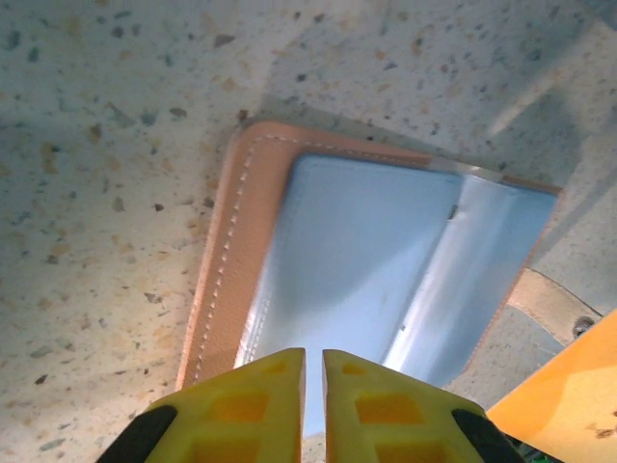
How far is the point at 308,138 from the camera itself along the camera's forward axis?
0.078 m

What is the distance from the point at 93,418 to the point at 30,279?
41 millimetres

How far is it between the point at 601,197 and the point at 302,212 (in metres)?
0.210

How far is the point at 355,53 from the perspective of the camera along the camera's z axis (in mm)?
80

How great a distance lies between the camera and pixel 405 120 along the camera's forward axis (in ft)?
0.320

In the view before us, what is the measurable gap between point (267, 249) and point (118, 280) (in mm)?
31

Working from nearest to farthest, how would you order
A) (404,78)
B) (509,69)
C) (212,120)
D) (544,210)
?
(212,120) < (404,78) < (509,69) < (544,210)

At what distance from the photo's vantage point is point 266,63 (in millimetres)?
70

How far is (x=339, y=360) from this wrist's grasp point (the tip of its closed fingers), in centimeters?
1.5

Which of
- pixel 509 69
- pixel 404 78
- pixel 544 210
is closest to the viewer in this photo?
pixel 404 78

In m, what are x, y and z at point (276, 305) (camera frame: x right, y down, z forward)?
(-0.008, 0.018, 0.092)

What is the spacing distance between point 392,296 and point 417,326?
0.096ft

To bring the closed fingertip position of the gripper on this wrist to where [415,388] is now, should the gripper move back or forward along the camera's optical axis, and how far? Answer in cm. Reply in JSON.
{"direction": "back", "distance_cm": 2.4}

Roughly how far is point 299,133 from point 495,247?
0.329ft

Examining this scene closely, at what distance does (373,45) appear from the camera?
82 mm

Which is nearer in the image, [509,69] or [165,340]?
[165,340]

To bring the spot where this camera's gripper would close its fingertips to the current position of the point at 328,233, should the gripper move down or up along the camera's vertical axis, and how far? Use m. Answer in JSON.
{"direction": "up", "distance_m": 0.034}

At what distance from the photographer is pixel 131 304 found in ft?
0.256

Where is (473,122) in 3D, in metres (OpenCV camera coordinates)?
(0.050, -0.033, 0.114)

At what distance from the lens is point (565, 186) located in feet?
0.576

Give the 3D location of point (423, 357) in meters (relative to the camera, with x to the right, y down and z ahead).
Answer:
(0.046, 0.051, 0.150)

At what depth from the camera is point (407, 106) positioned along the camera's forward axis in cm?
9.6

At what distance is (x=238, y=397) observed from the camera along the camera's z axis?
7.0cm

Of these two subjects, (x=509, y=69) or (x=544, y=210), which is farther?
(x=544, y=210)

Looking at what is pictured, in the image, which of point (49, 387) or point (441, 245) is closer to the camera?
point (49, 387)

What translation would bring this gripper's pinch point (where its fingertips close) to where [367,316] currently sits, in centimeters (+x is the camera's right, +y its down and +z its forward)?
(1.7, -0.8, 2.3)

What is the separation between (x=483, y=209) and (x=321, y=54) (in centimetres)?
8.1
